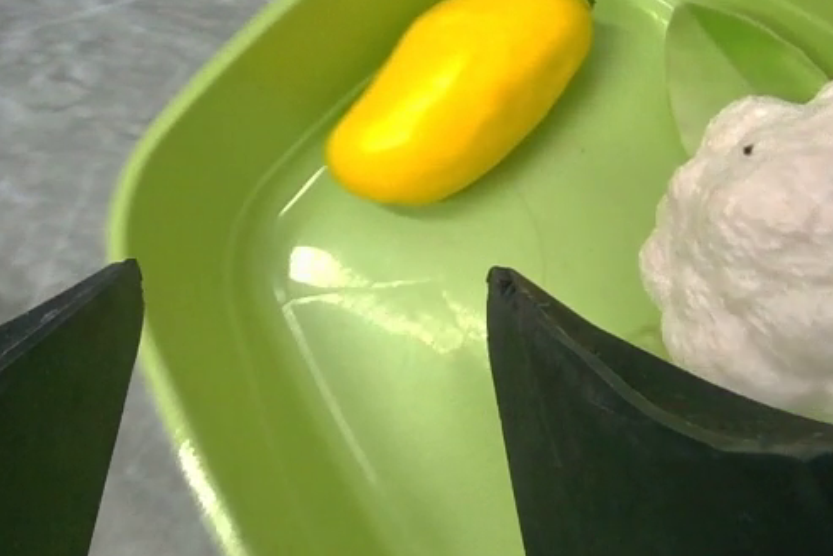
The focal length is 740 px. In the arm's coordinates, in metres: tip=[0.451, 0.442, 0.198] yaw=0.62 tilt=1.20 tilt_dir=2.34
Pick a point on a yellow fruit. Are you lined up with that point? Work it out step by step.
Yellow fruit: at (480, 66)
Where the gripper would land if lowered straight down: (478, 352)
Gap right in the picture: about 0.018 m
Gap up in the picture: about 0.101 m
Picture right, in the arm's axes = (cos(yaw), sin(yaw)) = (cos(0.62), sin(0.62)) = (0.814, 0.581)
Picture up, in the arm's axes = (-sin(yaw), cos(yaw)) = (-0.581, 0.814)
Move = gap right * picture right + gap up * picture up = 0.018 * (0.814, 0.581) + 0.101 * (-0.581, 0.814) = (-0.044, 0.093) m
New position = tip + move = (0.451, 0.442) + (-0.044, 0.093) = (0.407, 0.535) m
Length of the move = sqrt((-0.044)^2 + 0.093^2) = 0.103 m
Lined up (within 0.02 m)? 0.103 >= 0.02, so no
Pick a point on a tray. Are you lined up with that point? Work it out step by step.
Tray: at (311, 354)
Where the gripper would land if lowered straight down: (478, 352)
Gap right in the picture: about -0.073 m
Gap up in the picture: about 0.001 m
Picture right, in the arm's axes = (cos(yaw), sin(yaw)) = (cos(0.62), sin(0.62)) = (0.814, 0.581)
Picture up, in the arm's axes = (-sin(yaw), cos(yaw)) = (-0.581, 0.814)
Move = gap right * picture right + gap up * picture up = -0.073 * (0.814, 0.581) + 0.001 * (-0.581, 0.814) = (-0.060, -0.042) m
New position = tip + move = (0.451, 0.442) + (-0.060, -0.042) = (0.391, 0.400) m
Length of the move = sqrt((-0.060)^2 + (-0.042)^2) = 0.073 m
Lined up (within 0.02 m)? 0.073 >= 0.02, so no
